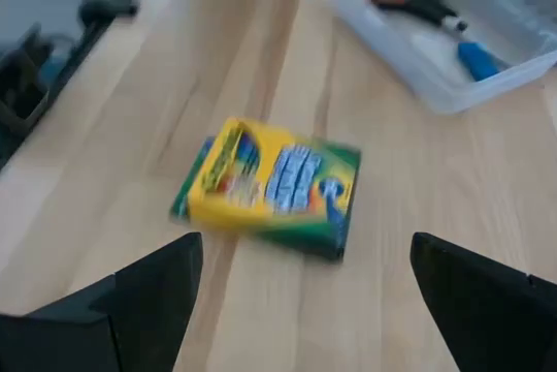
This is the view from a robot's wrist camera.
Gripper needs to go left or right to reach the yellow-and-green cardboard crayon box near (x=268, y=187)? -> left
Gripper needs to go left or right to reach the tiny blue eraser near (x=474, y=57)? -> right
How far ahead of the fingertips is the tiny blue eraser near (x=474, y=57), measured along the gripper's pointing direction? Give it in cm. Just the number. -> 22.5
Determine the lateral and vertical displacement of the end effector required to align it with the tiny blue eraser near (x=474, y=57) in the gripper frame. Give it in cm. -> right 17.1 and up 6.1
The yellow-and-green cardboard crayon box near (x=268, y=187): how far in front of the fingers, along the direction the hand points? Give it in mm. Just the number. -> 99
